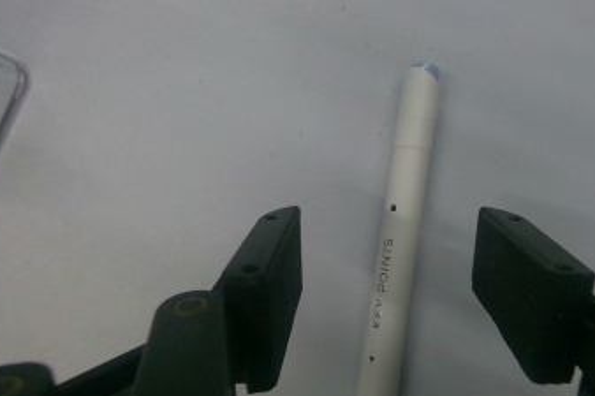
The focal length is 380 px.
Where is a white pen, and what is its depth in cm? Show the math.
Location: (381, 356)
Endpoints: (379, 241), (416, 246)
Size in pixels = sqrt((416 - 379)**2 + (246 - 241)**2) = 37 px
Physical size ~ 1.1 cm
Distance from the camera = focal length * physical size / size in pixels = 380 * 1.1 / 37 = 11.3 cm
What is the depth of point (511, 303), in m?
0.08
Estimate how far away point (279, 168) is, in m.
0.13
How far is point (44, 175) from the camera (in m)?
0.14
